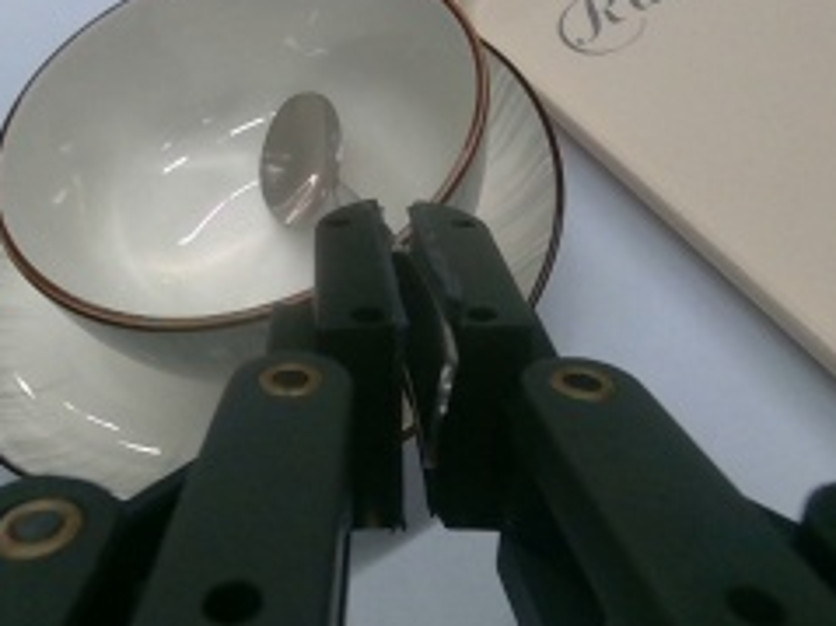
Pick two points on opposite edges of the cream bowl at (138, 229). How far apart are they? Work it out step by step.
Physical span ~ 11.2 cm
Opposite edges: (9, 255), (464, 16)
Span in pixels = sqrt((464 - 9)**2 + (255 - 16)**2) = 514 px
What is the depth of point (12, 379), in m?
0.206
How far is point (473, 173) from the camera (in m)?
0.154
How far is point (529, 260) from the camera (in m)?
0.184
